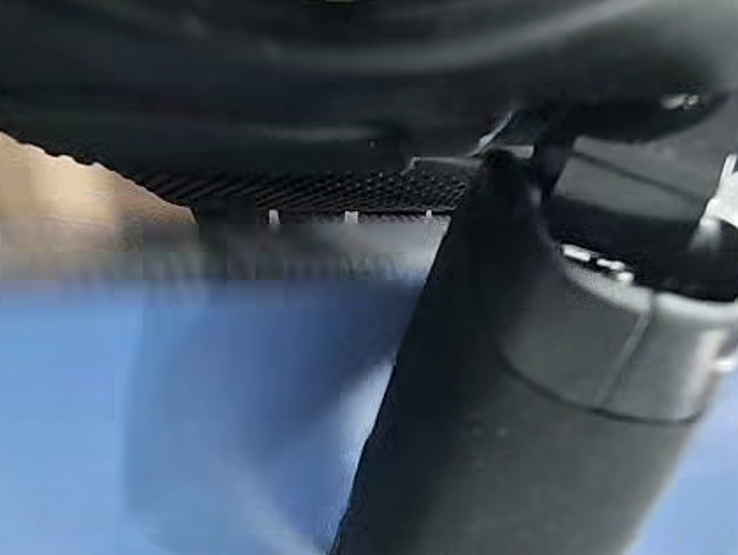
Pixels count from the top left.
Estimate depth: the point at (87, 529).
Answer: roughly 11.8 centimeters
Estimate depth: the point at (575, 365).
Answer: roughly 5.8 centimeters
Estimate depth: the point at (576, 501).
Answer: roughly 6.7 centimeters
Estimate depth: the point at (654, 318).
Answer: roughly 5.4 centimeters
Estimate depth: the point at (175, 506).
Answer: roughly 12.2 centimeters
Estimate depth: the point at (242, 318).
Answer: roughly 10.7 centimeters
